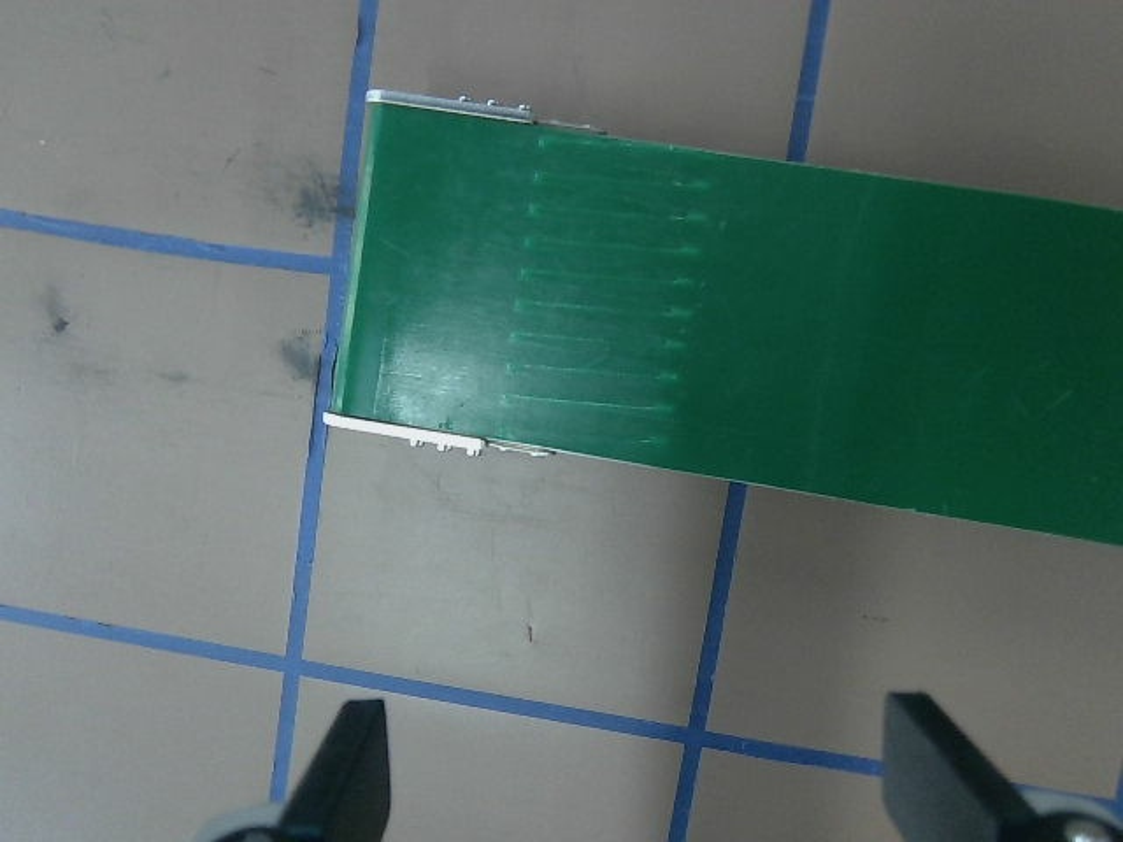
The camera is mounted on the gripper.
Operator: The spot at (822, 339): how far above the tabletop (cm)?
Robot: 7.0 centimetres
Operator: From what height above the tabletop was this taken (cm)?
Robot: 45.3 centimetres
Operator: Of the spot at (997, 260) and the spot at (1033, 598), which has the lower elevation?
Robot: The spot at (1033, 598)
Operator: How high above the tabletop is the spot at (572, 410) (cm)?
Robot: 7.2 centimetres
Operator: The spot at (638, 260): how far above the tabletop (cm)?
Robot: 7.0 centimetres
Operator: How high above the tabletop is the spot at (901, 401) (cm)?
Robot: 7.1 centimetres
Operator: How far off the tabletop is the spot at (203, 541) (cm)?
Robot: 0.0 centimetres
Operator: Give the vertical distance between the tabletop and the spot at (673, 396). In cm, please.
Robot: 7.1 centimetres
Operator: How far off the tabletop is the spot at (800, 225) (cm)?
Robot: 6.9 centimetres
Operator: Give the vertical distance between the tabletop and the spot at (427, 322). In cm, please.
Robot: 7.0 centimetres
